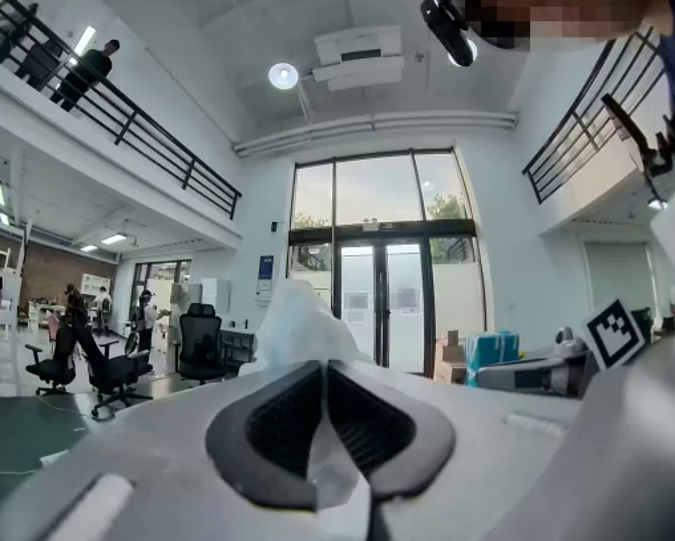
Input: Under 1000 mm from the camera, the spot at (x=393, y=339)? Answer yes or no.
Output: No
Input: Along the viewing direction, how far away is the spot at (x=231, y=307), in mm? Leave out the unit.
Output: 3366
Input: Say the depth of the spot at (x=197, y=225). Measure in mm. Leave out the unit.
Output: 2601
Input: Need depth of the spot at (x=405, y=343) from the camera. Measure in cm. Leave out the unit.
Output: 305.3
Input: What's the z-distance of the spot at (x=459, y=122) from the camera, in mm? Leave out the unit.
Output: 2907
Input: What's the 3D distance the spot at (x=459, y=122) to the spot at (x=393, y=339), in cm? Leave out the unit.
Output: 402.9
